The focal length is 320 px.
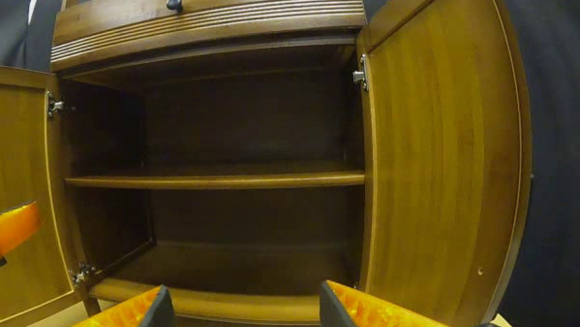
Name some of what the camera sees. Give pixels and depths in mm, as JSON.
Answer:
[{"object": "wooden shoe cabinet", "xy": [211, 6], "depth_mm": 421}]

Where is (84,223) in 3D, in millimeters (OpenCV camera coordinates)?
(-433, 157, 551)

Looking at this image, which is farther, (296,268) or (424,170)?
(296,268)

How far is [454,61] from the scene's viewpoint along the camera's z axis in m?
0.19

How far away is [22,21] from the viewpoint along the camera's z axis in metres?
0.89

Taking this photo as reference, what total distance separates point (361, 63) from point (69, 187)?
23.23 inches

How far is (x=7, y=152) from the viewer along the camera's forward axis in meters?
0.36

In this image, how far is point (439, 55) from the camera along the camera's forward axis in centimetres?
20.7

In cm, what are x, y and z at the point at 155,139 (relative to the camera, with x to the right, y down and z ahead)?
(-39.3, -7.8, 84.6)

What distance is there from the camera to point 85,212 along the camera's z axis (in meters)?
0.56

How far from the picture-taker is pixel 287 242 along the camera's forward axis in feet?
2.86

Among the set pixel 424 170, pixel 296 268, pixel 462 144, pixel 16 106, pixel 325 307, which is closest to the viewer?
pixel 325 307

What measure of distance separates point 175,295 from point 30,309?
1.016 feet

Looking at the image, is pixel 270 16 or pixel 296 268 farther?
pixel 296 268

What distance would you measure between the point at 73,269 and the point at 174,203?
1.360ft

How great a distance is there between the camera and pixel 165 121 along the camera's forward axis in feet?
2.76

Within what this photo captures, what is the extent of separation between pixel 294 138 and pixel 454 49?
66.1 cm

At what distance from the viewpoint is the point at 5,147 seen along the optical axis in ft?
1.16
